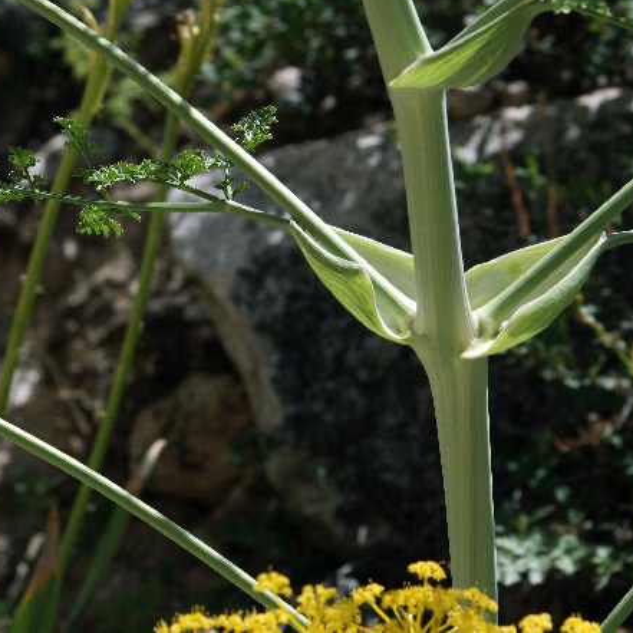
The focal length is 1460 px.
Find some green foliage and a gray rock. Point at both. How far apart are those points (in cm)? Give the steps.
Green foliage: at (96, 175), depth: about 49.4 cm
Gray rock: at (326, 350), depth: about 100.6 cm
Gap across the image: about 10.5 cm
Depth gap = 100.6 - 49.4 = 51.2 cm
Distance = sqrt(gap across the image^2 + depth gap^2) = sqrt(10.5^2 + 51.2^2) = 52.3 cm
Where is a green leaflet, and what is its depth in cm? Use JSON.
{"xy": [472, 53], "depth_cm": 46.2}
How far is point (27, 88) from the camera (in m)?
1.424
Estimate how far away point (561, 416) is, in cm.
98.1
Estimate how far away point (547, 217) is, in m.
0.991
